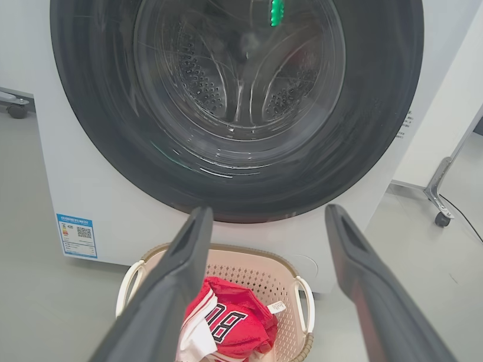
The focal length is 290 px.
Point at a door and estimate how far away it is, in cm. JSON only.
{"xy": [375, 104], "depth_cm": 38.0}
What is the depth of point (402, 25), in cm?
33.0
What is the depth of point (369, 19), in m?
0.349
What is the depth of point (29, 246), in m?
0.577
